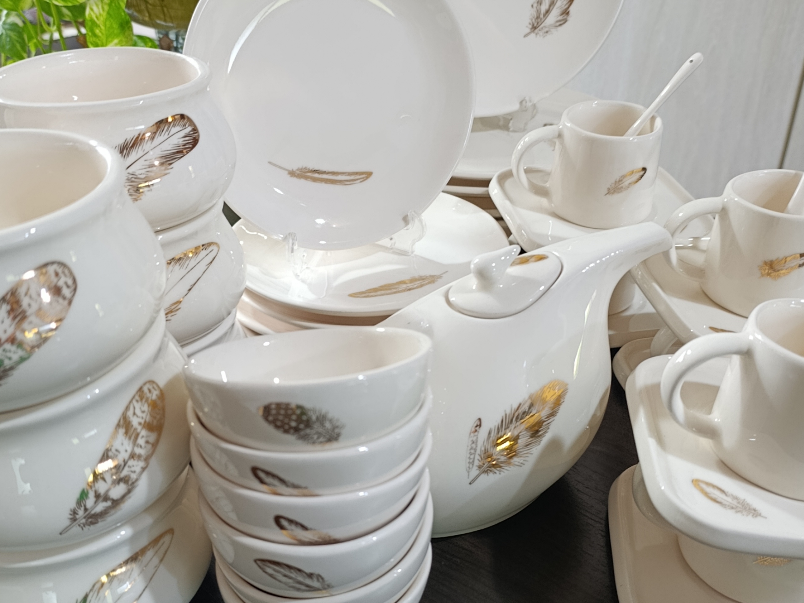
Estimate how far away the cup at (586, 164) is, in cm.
54.5
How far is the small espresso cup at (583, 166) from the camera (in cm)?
54.5
